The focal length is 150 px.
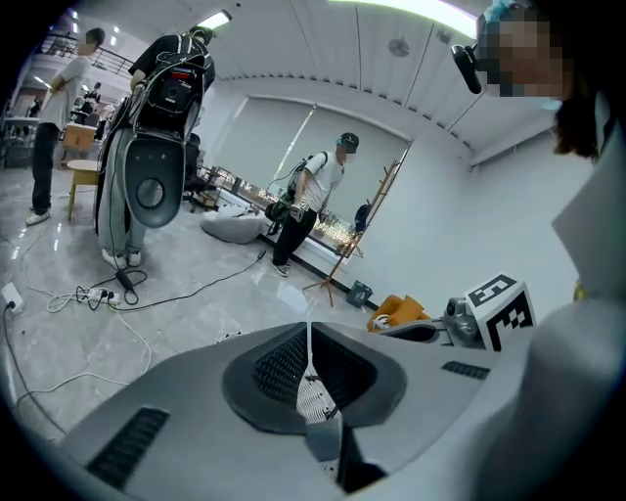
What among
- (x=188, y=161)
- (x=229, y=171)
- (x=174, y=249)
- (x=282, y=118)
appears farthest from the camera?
(x=229, y=171)

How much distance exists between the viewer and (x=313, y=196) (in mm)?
1490

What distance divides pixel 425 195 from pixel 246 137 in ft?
10.678

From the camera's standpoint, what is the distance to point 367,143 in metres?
1.883

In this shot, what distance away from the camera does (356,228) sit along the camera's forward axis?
4.913ft

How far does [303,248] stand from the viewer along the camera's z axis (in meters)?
2.197

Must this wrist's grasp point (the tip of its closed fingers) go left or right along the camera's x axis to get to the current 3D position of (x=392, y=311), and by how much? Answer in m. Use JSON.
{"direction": "right", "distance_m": 0.699}

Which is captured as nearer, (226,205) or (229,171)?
(226,205)

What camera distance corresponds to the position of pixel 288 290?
1476 mm

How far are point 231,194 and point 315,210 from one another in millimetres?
1922

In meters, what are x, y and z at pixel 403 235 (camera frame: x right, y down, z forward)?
(1.275, -0.199, 1.790)

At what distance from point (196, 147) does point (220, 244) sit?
138.6 cm

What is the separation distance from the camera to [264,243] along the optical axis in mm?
2287

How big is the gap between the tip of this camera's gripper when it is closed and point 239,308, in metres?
1.040

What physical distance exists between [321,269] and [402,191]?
63.04 inches

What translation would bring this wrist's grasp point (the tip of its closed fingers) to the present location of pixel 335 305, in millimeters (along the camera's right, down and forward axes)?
(296, 597, 1535)

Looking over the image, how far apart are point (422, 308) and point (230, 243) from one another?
2128 mm

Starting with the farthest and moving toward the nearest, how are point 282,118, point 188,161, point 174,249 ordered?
point 282,118 → point 188,161 → point 174,249

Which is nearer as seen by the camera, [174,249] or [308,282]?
[174,249]

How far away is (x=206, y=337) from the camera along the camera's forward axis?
2.088 ft

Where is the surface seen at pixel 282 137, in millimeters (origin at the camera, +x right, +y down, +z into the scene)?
(-469, -1986, 2213)

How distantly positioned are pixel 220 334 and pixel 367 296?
66.26 inches

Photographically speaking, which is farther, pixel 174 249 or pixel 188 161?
pixel 188 161

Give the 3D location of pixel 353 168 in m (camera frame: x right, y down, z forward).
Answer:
(0.670, -1.220, 2.001)

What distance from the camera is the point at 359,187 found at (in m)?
2.020

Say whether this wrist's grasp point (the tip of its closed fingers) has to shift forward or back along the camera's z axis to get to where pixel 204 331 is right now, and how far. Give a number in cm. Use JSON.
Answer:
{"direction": "forward", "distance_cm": 54.9}

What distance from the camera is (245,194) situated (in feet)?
8.453
